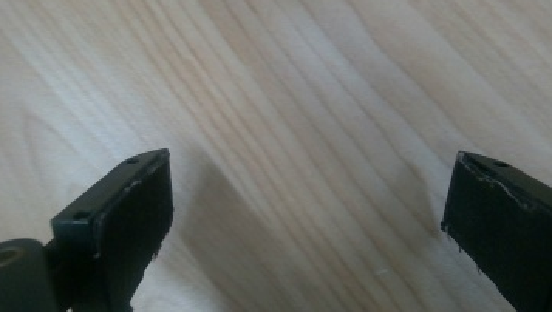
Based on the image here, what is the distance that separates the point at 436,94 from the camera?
114 millimetres

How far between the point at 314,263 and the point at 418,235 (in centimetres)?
3.4

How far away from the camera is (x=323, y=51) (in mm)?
118

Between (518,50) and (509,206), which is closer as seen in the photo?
(509,206)

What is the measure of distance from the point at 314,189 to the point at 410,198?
3.1 cm

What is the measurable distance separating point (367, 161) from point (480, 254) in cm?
4.3

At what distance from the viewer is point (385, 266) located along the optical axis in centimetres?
10.6

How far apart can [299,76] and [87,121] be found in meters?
0.075

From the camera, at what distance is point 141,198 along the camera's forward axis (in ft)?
0.245

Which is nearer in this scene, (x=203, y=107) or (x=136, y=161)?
(x=136, y=161)

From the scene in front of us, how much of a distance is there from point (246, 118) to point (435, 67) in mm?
68

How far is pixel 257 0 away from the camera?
12.1cm

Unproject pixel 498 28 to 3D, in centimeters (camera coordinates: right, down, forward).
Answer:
(7.8, -4.5, 11.8)

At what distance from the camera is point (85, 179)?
0.112 meters

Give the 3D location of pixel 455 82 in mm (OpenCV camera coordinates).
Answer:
(62, -25, 115)

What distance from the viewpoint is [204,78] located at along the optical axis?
0.385 feet

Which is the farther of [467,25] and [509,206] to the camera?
[467,25]

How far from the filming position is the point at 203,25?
12.0cm

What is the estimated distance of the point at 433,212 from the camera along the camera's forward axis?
0.356 feet

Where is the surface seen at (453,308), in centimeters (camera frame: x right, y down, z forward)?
(5.5, 4.7, 10.4)

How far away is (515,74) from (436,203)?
0.053 m
